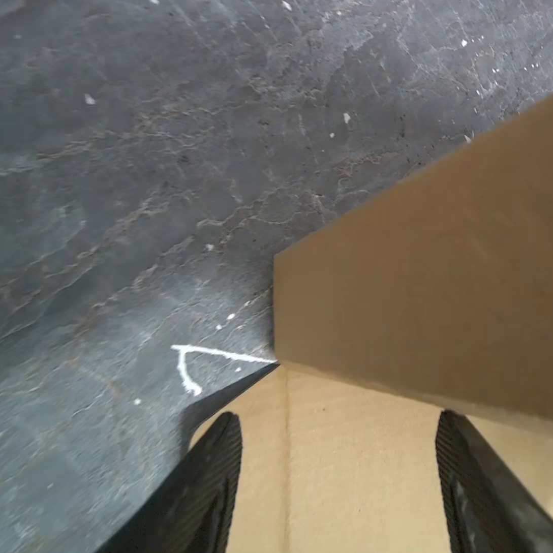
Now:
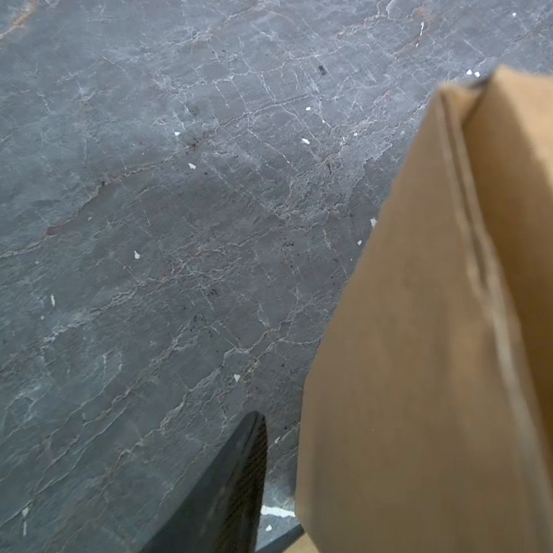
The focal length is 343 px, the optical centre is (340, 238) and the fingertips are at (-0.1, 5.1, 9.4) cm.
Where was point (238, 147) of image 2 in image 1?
out of view
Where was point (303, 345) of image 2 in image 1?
[273, 225]
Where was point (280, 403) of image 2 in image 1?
[250, 273]
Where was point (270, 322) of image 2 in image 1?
[243, 199]
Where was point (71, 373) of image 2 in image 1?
[23, 223]
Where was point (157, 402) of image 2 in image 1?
[128, 261]
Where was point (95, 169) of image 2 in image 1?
out of view
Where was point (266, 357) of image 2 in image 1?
[239, 231]
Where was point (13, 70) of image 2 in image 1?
out of view
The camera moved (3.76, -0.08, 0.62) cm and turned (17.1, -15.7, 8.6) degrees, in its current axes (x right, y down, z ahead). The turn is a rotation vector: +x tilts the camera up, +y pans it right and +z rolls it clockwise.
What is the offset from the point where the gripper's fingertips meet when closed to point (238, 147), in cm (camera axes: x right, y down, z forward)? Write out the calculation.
Match in image 1: out of view, so can't triangulate
Depth by eye: about 21.6 cm
Right of the camera: about -6.5 cm
Down from the camera: about -5.4 cm
From the fingertips = (right, down, depth) - fingertips = (-6.5, -5.4, 21.6) - (-0.1, 5.1, 9.4) = (-6.4, -10.5, 12.2) cm
Between the fingers? no
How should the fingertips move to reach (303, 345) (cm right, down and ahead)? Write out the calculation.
Match in image 1: (273, 225)
Lens distortion: small
With the camera's turn undone = (273, 225) rotated by (-17.1, 15.7, -8.6) degrees = (374, 332)
Disparity in x = 374 - 303 = 71 px
Pixels from centre = 374 - 340 = 34 px
Depth = (focal length * move right - pixels from centre * move ahead) / disparity = (343 * 3.76 - 34 * 0.62) / 71 = (1289.68 - 21.08) / 71 = 1268.6 / 71 = 17.9 cm
Right of the camera: about -1.9 cm
Down from the camera: about 5.2 cm
From the fingertips = (right, down, depth) - fingertips = (-1.9, 5.2, 17.9) - (-0.1, 5.1, 9.4) = (-1.8, 0.1, 8.5) cm
Between the fingers? no
